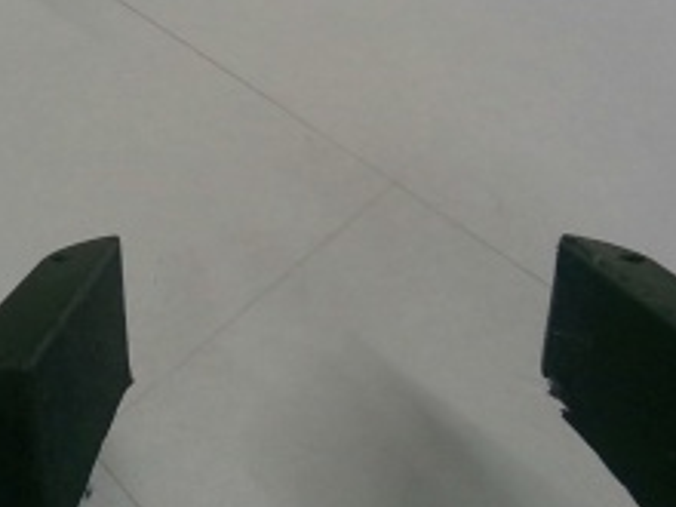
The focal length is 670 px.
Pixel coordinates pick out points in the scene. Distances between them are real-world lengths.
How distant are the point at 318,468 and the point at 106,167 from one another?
9.3cm

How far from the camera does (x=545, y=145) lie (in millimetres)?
179

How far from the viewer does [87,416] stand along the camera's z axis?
0.08 metres

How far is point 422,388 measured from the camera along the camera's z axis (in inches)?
5.37

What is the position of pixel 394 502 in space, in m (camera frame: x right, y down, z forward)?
(0.010, 0.045, 0.123)

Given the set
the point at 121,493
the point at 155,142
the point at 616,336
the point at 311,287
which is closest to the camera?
the point at 616,336

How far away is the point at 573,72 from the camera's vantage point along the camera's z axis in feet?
0.64

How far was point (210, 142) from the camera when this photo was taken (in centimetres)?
17.3

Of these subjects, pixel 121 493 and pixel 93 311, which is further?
pixel 121 493

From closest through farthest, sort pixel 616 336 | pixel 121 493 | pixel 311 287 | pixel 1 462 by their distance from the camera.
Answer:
pixel 1 462 → pixel 616 336 → pixel 121 493 → pixel 311 287

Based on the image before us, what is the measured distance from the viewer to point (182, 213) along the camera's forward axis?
0.521ft

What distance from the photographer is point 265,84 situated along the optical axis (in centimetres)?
18.7

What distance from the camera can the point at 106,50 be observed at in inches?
7.56

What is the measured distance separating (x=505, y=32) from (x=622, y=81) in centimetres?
3.6

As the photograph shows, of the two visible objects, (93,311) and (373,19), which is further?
(373,19)

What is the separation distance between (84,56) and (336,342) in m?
0.12

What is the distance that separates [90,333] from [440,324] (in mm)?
83

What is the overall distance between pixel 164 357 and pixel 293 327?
2.8 centimetres

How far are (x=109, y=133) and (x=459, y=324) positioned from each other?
0.336 feet

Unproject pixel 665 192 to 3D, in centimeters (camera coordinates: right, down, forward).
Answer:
(8.0, -1.5, 17.2)

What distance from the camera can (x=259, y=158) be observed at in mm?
170

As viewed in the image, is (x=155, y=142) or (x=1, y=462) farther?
(x=155, y=142)

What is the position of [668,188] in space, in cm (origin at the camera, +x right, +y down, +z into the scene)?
(8.1, -1.6, 17.2)
